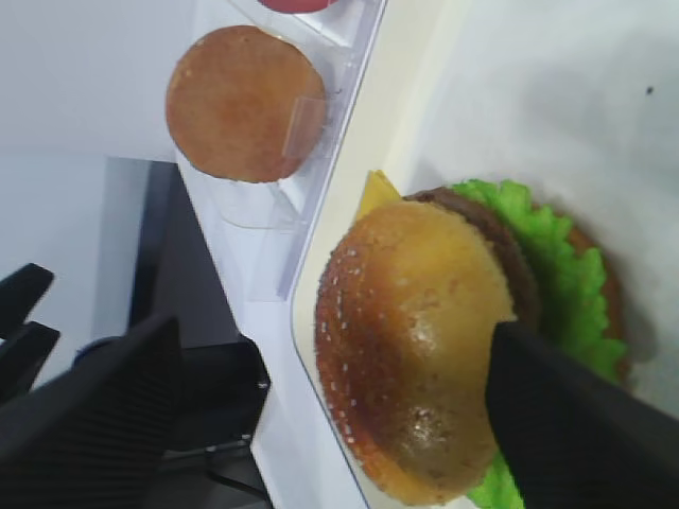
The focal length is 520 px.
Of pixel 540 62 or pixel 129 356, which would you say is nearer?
pixel 129 356

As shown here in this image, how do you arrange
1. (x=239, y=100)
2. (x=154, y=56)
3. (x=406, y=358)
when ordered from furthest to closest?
1. (x=154, y=56)
2. (x=239, y=100)
3. (x=406, y=358)

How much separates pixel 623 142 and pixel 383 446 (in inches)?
4.73

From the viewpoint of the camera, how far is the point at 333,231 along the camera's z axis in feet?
0.969

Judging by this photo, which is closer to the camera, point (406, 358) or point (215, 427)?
point (406, 358)

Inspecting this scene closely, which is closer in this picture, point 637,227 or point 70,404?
point 70,404

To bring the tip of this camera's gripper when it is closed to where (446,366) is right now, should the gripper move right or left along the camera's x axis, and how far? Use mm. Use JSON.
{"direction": "right", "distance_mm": 28}

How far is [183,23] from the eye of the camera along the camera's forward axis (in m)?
0.694

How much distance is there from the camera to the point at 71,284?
146.9 cm

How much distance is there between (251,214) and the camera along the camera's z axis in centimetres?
46.8

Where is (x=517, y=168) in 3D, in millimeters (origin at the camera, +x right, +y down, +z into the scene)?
(67, -27, 201)

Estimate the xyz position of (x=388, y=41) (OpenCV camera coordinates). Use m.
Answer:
(0.022, -0.093, 0.246)

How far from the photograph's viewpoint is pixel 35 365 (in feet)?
1.175

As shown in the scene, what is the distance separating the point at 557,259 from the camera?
0.160 metres

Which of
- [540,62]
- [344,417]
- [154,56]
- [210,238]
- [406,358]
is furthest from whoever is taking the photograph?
[154,56]

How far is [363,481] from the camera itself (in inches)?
9.65

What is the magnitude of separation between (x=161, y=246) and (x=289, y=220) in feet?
1.883

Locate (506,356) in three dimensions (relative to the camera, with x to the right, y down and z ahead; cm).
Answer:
(3.5, 2.5, 11.0)

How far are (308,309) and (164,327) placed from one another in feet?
0.679

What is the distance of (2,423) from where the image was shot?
2.84 inches

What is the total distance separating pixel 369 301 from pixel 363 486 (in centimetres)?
13.1

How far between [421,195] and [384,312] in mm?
49

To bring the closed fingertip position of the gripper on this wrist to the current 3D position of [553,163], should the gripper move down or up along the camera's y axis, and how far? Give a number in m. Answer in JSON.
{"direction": "up", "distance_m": 0.052}

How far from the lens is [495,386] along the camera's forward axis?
116 mm

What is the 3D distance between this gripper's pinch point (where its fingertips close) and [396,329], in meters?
0.028

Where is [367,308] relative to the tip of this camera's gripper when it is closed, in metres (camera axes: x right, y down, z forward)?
(0.008, -0.004, 0.033)

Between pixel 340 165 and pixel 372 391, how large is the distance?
151 mm
